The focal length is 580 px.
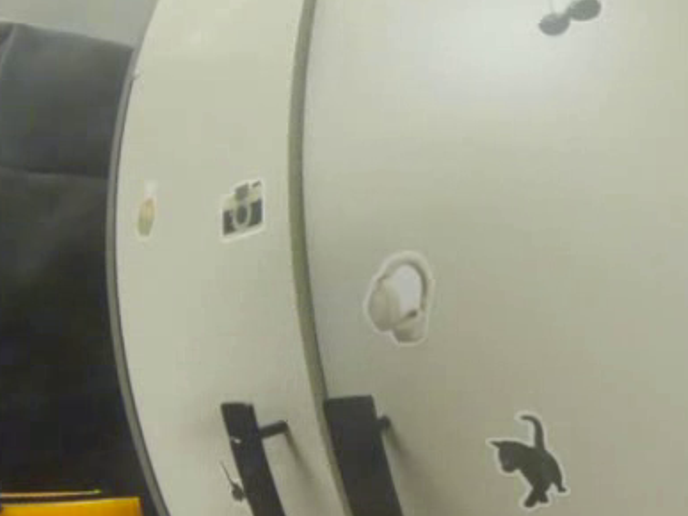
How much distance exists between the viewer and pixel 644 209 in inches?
10.77

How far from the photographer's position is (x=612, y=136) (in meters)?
0.29

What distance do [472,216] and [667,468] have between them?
20.5 centimetres

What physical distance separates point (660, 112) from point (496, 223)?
0.12 meters

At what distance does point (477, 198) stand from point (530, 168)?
0.04 metres

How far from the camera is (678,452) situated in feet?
0.82

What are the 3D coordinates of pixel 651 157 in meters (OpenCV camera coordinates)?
(0.161, -0.067, 0.274)

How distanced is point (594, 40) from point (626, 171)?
10.1 cm

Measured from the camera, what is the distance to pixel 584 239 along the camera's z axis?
0.29 metres

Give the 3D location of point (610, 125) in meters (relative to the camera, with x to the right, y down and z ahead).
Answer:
(0.142, -0.089, 0.290)

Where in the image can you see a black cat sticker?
(528, 459)

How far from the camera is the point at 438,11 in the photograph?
0.38 meters

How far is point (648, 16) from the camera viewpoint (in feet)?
0.93

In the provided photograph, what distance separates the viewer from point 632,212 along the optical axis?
27.8cm

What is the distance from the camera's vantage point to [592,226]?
291 millimetres
